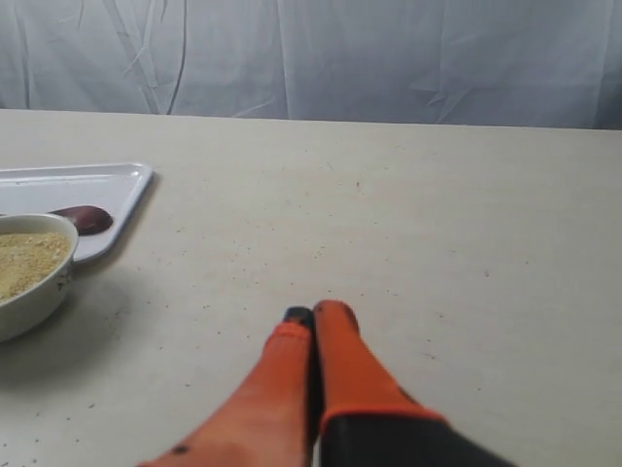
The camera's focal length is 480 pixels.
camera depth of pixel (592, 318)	13.9 inches
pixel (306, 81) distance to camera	31.7 inches
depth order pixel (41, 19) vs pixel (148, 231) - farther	pixel (41, 19)
